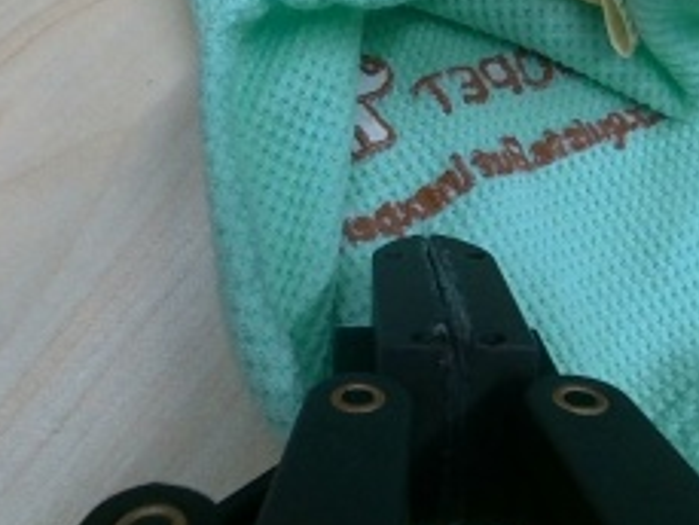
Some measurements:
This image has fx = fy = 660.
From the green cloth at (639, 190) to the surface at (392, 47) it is 1.9 inches.
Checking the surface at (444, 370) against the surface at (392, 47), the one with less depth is the surface at (444, 370).
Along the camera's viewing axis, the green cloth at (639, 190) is 4.1 inches out.
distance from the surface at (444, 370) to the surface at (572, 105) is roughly 2.3 inches
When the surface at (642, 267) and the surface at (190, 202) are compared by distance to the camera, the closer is the surface at (642, 267).
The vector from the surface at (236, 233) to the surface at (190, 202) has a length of 1.2 inches.
